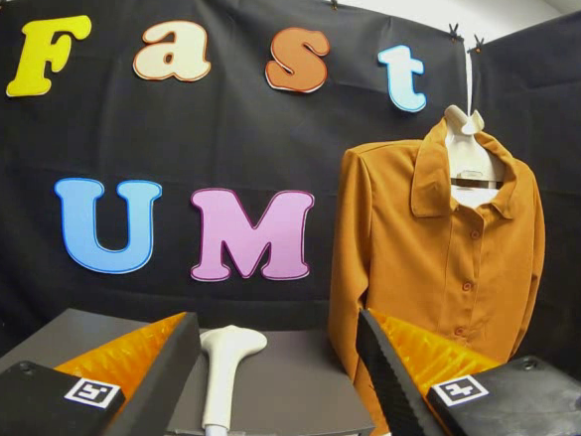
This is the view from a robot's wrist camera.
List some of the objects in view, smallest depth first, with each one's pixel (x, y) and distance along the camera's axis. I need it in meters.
- white clothes hanger: [472, 167]; 0.477 m
- yellow letter F: [49, 42]; 0.757 m
- blue letter U: [78, 197]; 0.791 m
- pink letter M: [280, 230]; 0.964 m

